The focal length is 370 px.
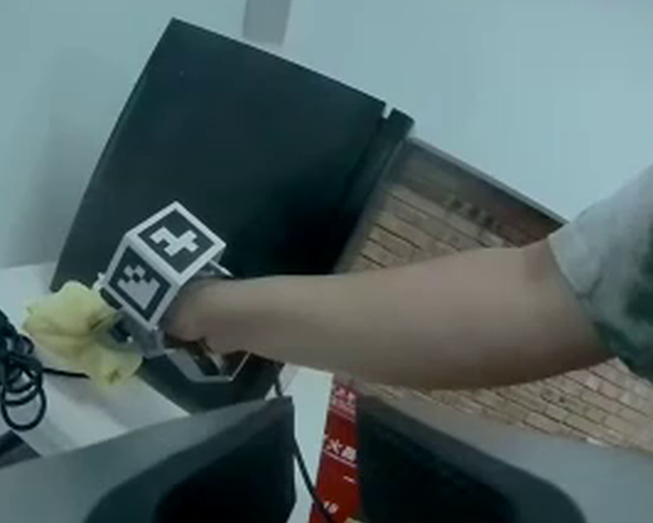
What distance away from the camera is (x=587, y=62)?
103.4 centimetres

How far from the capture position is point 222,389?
1.593 ft

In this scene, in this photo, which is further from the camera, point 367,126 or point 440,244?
point 440,244

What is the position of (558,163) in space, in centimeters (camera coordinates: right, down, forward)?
(77.9, -31.2, 109.2)

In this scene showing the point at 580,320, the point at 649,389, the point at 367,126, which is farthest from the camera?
the point at 649,389

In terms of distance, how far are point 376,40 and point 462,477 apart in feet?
4.160

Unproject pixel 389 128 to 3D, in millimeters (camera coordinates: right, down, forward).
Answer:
(75, -157, 417)

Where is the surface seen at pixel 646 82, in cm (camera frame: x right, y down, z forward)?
(120.7, -63.2, 102.7)

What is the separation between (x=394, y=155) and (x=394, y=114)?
0.051 m

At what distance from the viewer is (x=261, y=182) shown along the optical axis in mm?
445

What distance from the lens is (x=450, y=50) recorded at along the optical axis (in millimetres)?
1062

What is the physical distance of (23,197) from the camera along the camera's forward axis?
599 mm

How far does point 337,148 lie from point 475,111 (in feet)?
2.881

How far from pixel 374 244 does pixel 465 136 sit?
19.18 inches

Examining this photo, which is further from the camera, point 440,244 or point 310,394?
point 440,244

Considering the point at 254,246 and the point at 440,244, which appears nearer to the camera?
the point at 254,246

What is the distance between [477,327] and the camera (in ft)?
0.855

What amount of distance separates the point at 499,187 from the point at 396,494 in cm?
123.3

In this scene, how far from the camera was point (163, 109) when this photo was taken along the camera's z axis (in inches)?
18.01

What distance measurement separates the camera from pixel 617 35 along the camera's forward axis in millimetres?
1012

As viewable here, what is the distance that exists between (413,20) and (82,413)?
4.339ft

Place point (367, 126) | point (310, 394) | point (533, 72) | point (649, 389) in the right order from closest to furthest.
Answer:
point (367, 126) → point (310, 394) → point (533, 72) → point (649, 389)

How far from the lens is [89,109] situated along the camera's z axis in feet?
2.147
